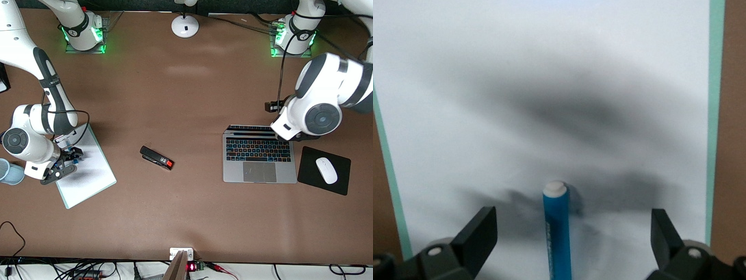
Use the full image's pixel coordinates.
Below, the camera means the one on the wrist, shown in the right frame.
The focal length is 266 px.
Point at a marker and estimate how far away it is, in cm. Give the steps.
Location: (556, 230)
Edge pixels: (546, 232), (569, 231)
Apparent span = sqrt((569 - 546)^2 + (232 - 231)^2) = 23 px
True span ≈ 1.5 cm
Depth = focal length * true span / apparent span = 266 * 1.5 / 23 = 17.3 cm
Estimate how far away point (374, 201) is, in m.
0.182
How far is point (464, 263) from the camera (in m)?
0.113
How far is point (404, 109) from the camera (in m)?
0.169
